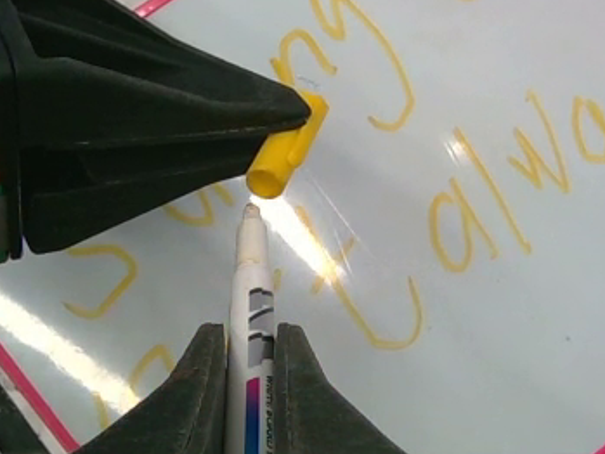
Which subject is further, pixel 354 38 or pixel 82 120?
pixel 354 38

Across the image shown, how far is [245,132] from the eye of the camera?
185mm

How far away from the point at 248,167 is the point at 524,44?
19.6 centimetres

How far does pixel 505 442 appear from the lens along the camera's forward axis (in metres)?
0.320

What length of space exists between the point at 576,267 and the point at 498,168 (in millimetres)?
61

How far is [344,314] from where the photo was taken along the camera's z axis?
0.309 m

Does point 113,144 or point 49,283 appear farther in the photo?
point 49,283

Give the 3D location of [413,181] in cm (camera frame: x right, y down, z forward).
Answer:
(5.1, -2.1, 31.8)

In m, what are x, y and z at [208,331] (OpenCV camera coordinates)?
(-0.019, 0.022, 0.139)

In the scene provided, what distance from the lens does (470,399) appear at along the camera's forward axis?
0.317 m

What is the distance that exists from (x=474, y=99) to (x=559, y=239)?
7.9 centimetres

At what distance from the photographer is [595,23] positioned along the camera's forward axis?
0.338 meters

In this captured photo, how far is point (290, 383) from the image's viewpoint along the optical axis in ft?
0.352

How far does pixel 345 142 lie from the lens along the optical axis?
31.4cm

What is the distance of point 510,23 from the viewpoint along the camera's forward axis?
331mm

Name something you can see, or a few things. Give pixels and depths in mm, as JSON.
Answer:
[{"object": "white marker", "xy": [252, 352], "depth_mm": 131}]

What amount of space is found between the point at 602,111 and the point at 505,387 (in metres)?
0.142

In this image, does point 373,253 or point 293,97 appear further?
point 373,253
